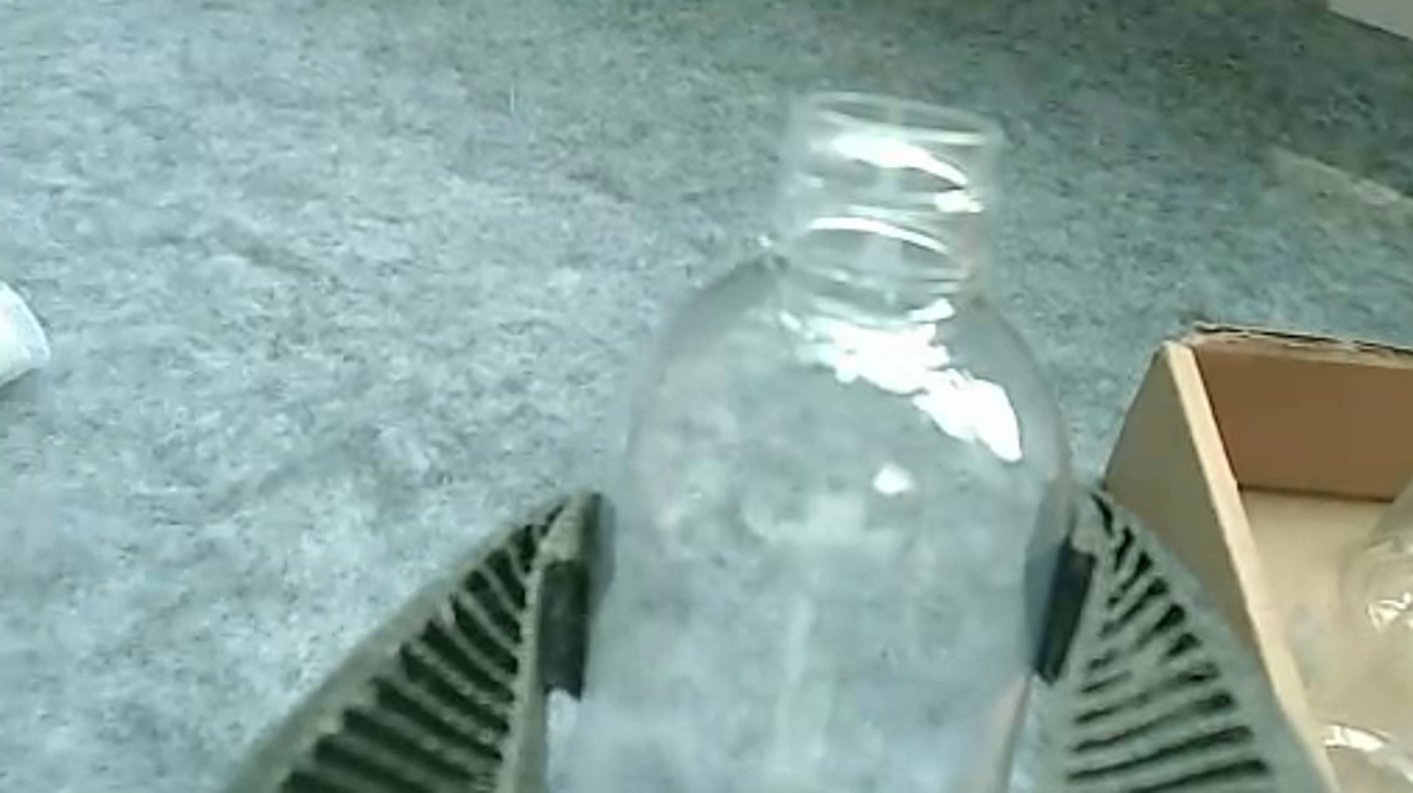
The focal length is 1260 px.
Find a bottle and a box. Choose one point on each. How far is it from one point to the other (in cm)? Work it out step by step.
Bottle: at (839, 517), depth ≈ 11.0 cm
Box: at (1266, 445), depth ≈ 25.5 cm
Offset across the image ≈ 9.1 cm
Depth offset = 25.5 - 11.0 = 14.5 cm
Straight-line distance = √(offset across the image² + depth offset²) = √(9.1² + 14.5²) = 17.1 cm
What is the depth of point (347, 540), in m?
0.225
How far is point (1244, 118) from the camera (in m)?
0.370
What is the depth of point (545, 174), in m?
0.303
